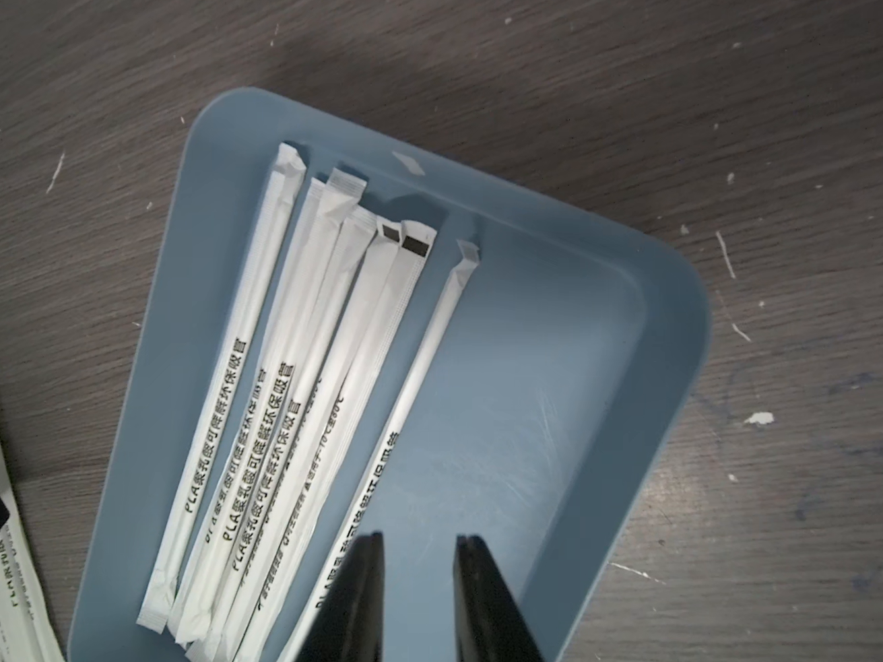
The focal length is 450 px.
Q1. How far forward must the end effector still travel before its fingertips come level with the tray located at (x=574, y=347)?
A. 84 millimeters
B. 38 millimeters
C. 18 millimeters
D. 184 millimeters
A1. A.

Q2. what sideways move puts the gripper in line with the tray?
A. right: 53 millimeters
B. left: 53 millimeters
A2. A.

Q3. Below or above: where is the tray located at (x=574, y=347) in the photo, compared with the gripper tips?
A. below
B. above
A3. B.

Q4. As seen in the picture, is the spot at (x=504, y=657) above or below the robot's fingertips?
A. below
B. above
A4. A.

